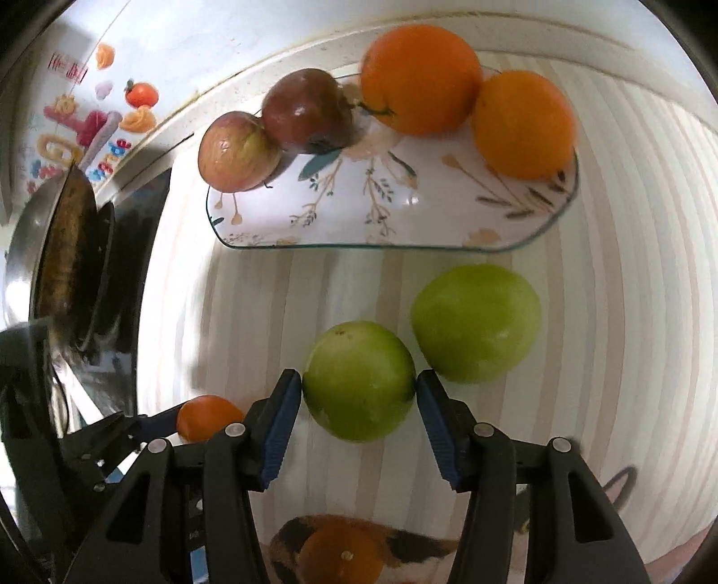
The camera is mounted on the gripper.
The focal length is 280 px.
(1) Of the two, the plate located at (x=380, y=216) and point (x=254, y=473), which is closest to the camera? Tell me briefly. It may not be in the frame, in which case answer "skip".
Solution: Point (x=254, y=473) is closer to the camera.
(2) Kindly provide the distance between point (x=398, y=188) and the green apple located at (x=359, y=380). Roughly is fine. Tell me briefly. It may not be in the frame, in which case answer "skip".
Solution: Approximately 113 mm.
